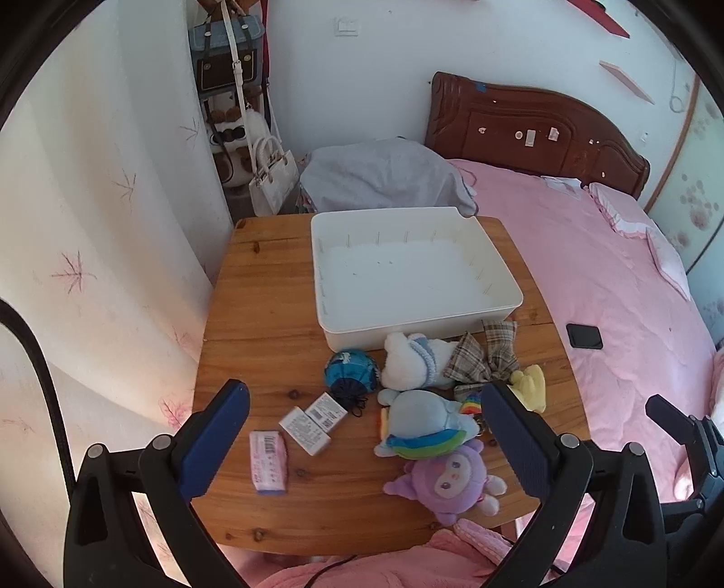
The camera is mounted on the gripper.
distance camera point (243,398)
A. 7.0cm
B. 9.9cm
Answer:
B. 9.9cm
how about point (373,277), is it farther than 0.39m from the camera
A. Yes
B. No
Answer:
A. Yes
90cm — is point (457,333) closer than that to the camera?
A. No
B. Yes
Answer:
B. Yes
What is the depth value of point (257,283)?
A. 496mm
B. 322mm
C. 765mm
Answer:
A. 496mm
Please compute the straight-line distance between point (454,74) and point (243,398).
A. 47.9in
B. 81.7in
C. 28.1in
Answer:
A. 47.9in
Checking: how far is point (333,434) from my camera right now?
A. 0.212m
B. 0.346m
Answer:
B. 0.346m
